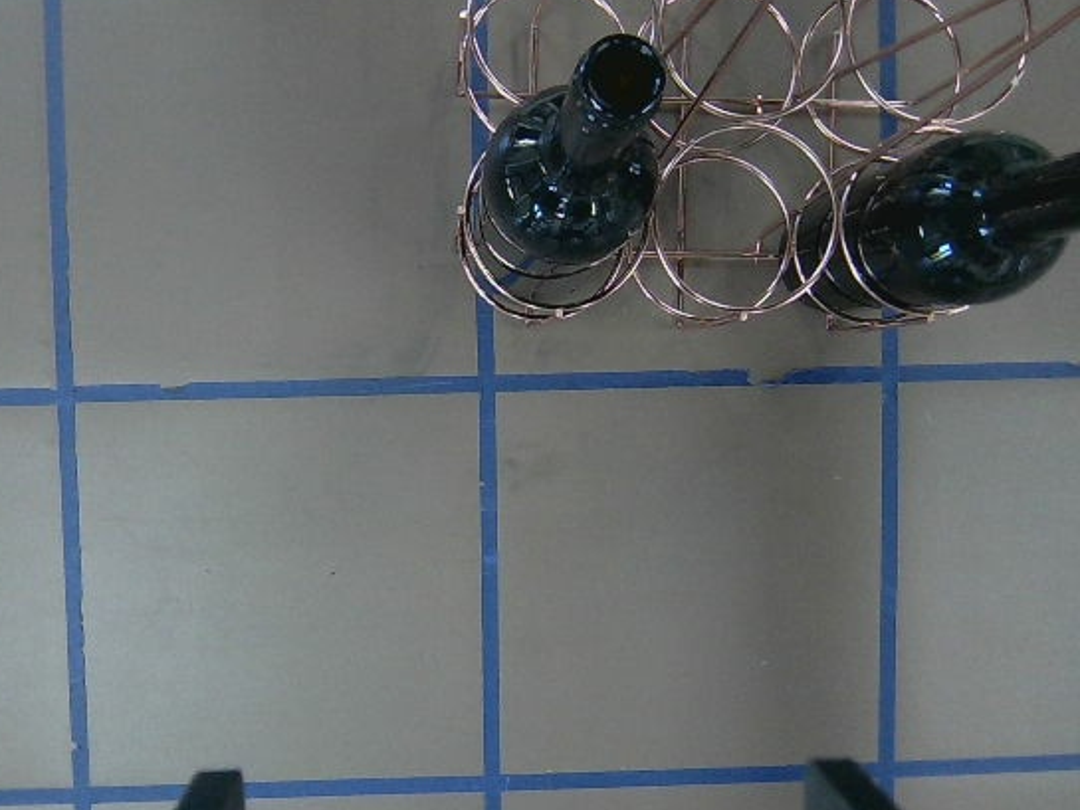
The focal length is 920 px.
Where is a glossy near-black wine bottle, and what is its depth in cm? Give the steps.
Location: (968, 220)
Opposite edges: (946, 139), (946, 305)
Apparent span = 305 - 139 = 166 px
Real span ≈ 6.8 cm
Distance = focal length * real span / apparent span = 920 * 6.8 / 166 = 37.7 cm
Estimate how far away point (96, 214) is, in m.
0.525
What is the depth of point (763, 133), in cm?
52.4
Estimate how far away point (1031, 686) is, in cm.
54.9
